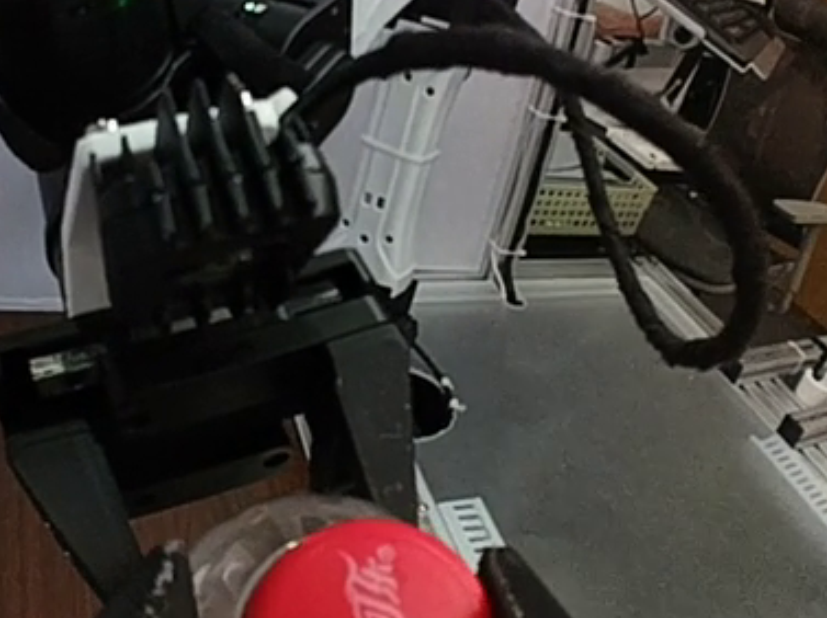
How far does the camera sit from the cap seen at (367,614) in inches? Answer in JSON.
Answer:
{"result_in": 2.9}
